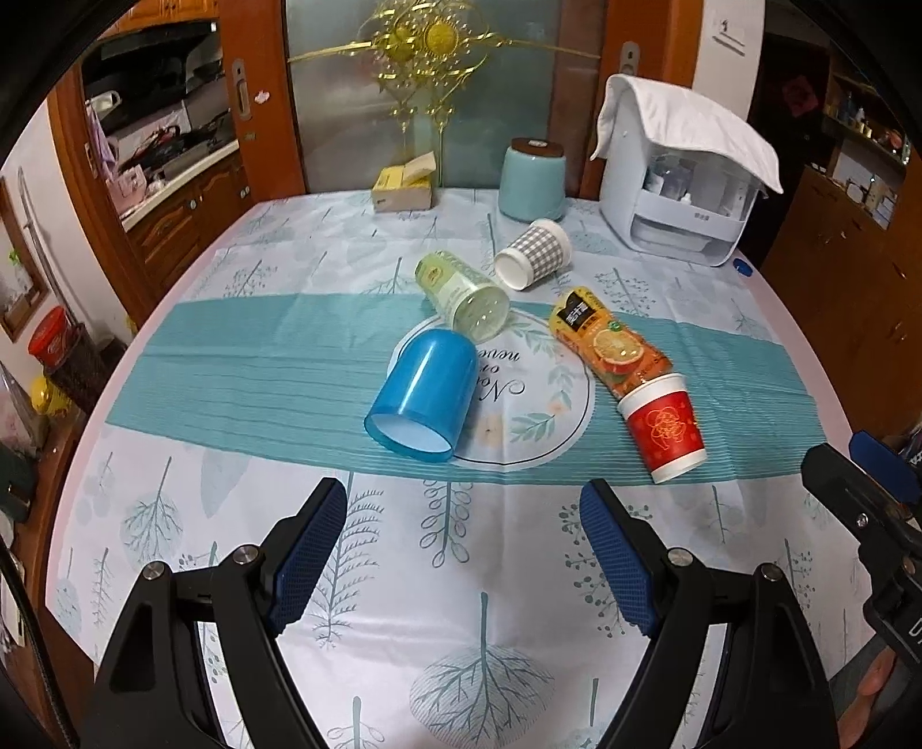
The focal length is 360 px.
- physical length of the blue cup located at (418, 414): 11.0 centimeters
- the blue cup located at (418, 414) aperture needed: 6.7 centimeters
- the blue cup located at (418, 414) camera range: 24.5 centimeters
